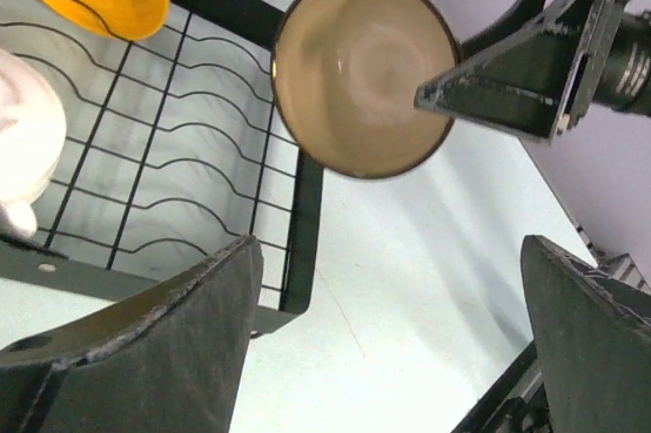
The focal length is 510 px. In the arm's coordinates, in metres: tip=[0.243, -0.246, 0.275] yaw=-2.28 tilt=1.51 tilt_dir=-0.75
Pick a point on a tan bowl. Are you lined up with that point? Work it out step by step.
Tan bowl: at (363, 38)
Going straight down, the gripper lands at: (161, 399)
Error right in the picture ≈ 0.034 m
Error up in the picture ≈ 0.203 m
Picture right, in the arm's axes = (cos(yaw), sin(yaw)) = (cos(-2.28), sin(-2.28)) = (-0.651, -0.759)
Picture up, in the arm's axes = (-sin(yaw), cos(yaw)) = (0.759, -0.651)
Move = error right × picture right + error up × picture up = 0.034 × (-0.651, -0.759) + 0.203 × (0.759, -0.651) = (0.132, -0.158) m
Target = tip + move = (0.243, -0.246) + (0.132, -0.158) = (0.375, -0.404) m
Length of the move = √(0.132² + (-0.158)²) = 0.206 m
Lined up (within 0.02 m)? 0.206 ≥ 0.02, so no
